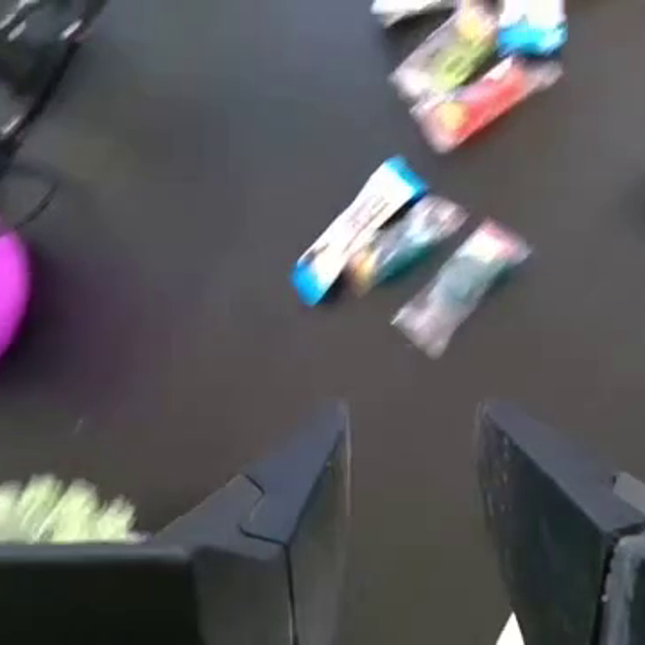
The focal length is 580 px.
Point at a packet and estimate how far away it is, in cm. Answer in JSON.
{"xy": [491, 251], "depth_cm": 31.5}
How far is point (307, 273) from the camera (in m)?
0.364
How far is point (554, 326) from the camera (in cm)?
30.0
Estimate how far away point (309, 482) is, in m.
0.070
